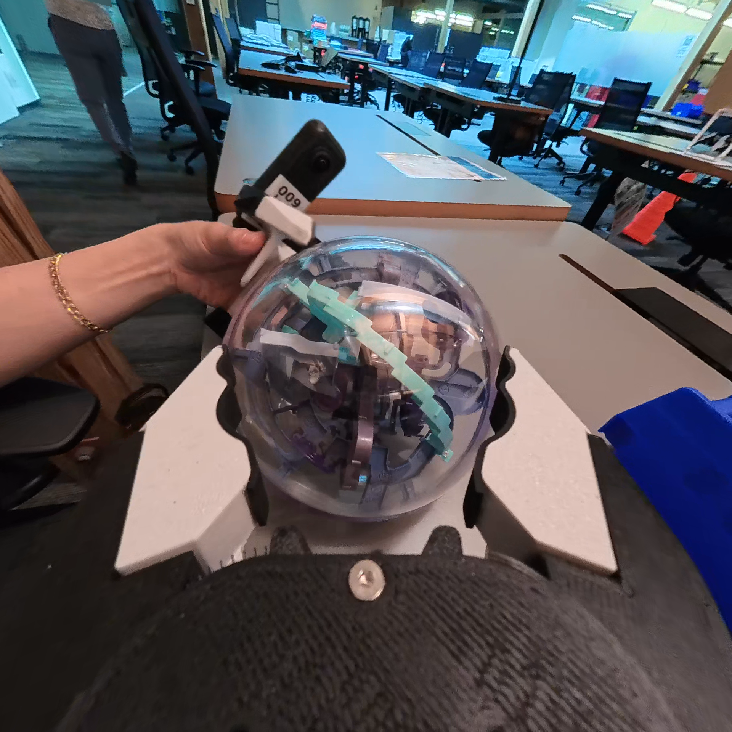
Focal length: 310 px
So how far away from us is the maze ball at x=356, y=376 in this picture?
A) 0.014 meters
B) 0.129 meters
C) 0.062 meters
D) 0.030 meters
B

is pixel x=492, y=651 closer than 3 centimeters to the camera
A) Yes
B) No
B

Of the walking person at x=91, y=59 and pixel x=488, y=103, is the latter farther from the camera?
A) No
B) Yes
B

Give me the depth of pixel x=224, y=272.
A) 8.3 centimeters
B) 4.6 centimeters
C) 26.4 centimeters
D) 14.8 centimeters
C

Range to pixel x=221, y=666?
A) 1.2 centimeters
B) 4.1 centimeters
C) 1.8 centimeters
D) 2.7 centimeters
B

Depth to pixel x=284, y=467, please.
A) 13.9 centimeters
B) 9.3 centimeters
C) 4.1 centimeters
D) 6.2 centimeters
A

